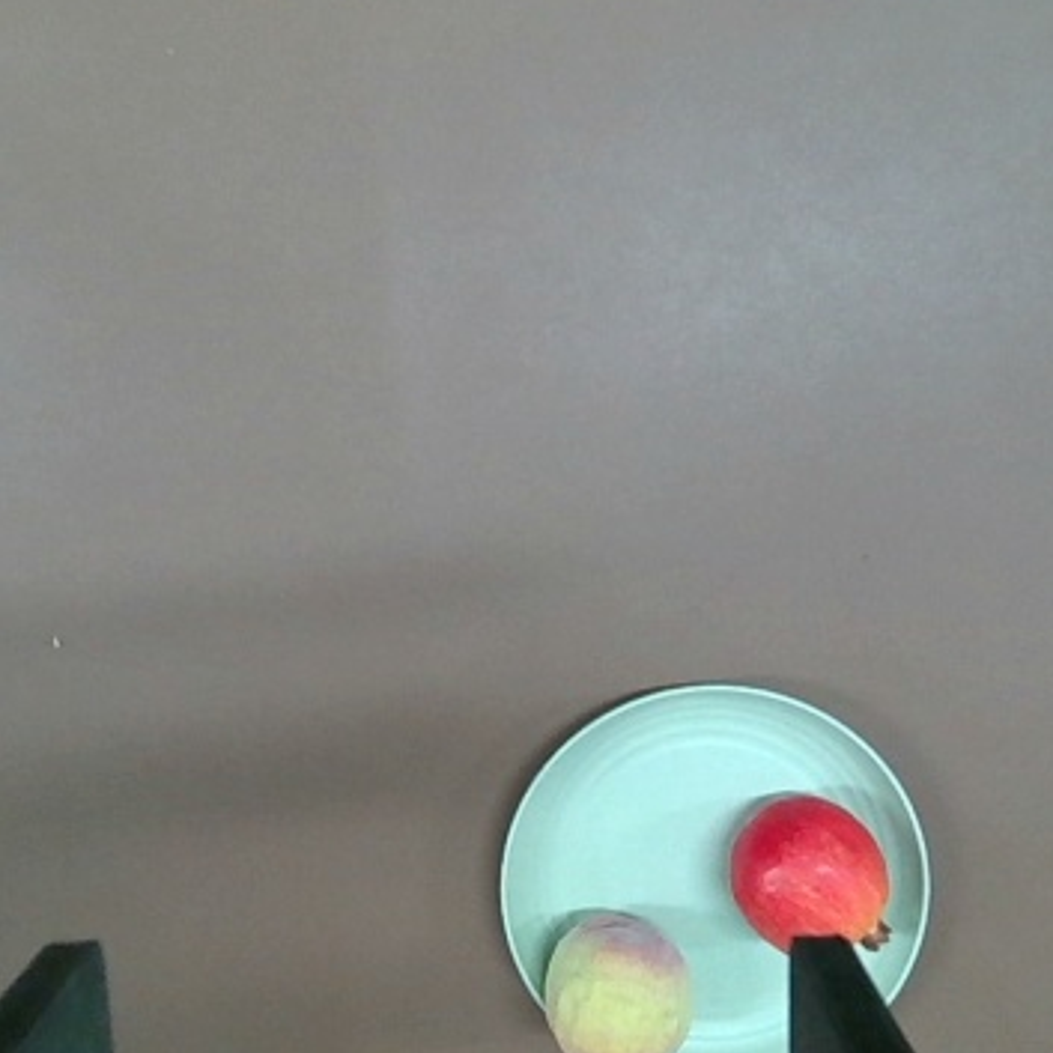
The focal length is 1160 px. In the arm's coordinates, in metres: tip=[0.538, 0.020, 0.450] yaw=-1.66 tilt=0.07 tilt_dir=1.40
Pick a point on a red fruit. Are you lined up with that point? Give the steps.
Red fruit: at (806, 872)
Spot straight below the gripper: (561, 556)
Offset right in the picture ≈ 0.121 m
Offset up in the picture ≈ -0.148 m
Picture right, in the arm's axes = (cos(yaw), sin(yaw)) = (cos(-1.66), sin(-1.66)) = (-0.089, -0.996)
Picture up, in the arm's axes = (-sin(yaw), cos(yaw)) = (0.996, -0.089)
Move = offset right × picture right + offset up × picture up = 0.121 × (-0.089, -0.996) + (-0.148) × (0.996, -0.089) = (-0.158, -0.107) m
New position = tip + move = (0.538, 0.020) + (-0.158, -0.107) = (0.380, -0.087) m
Distance to move = √((-0.158)² + (-0.107)²) = 0.191 m
Lined up (within 0.02 m)? 0.191 ≥ 0.02, so no
